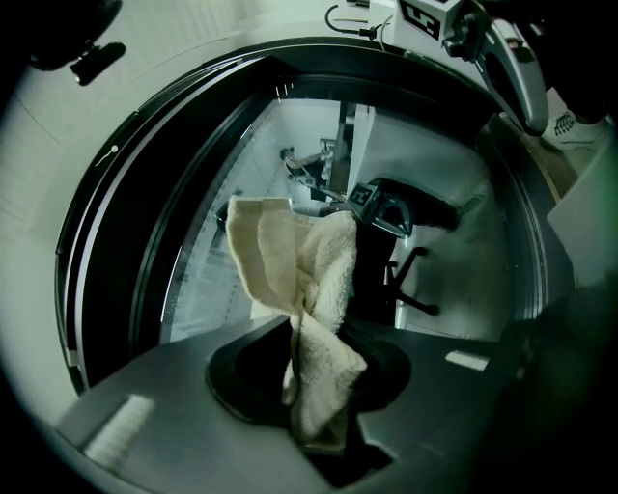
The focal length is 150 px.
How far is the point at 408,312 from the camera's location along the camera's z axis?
2.650 feet

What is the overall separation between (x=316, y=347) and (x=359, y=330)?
0.089ft

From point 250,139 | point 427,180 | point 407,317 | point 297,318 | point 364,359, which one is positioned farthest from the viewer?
point 407,317

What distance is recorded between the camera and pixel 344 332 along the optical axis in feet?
0.23

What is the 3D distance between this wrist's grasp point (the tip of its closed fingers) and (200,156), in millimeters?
315

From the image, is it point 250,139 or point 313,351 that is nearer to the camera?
point 313,351

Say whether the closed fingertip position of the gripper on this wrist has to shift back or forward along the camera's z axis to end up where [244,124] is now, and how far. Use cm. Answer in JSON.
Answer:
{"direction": "forward", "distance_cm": 17.7}

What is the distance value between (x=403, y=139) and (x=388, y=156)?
0.10 meters

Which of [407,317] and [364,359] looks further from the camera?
[407,317]

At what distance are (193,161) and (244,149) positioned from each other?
169mm

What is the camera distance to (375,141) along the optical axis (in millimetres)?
491

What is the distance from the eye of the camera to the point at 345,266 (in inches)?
3.50

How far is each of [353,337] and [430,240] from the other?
102.1cm

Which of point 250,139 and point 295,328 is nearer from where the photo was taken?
point 295,328

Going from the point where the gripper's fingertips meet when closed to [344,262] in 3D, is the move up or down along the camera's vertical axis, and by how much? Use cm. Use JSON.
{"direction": "up", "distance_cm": 4.2}

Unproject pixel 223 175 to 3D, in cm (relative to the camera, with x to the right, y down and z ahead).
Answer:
(-19.5, -15.8, 28.6)

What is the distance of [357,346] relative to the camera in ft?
0.21

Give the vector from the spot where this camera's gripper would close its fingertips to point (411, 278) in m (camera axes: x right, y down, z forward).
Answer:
(0.708, 0.185, 0.769)

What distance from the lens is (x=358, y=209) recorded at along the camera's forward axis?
36.9cm

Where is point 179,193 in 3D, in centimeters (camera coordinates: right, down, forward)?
(-21.9, -8.6, 19.0)

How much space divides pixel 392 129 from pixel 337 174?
3.418ft

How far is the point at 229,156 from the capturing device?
282 mm

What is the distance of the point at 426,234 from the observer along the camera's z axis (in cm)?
81.4

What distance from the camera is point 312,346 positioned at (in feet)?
0.24

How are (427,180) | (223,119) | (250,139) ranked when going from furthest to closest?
(427,180)
(250,139)
(223,119)

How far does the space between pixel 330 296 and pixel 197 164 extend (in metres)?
0.31

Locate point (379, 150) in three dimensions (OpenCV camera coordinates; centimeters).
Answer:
(30.1, -40.2, 51.9)
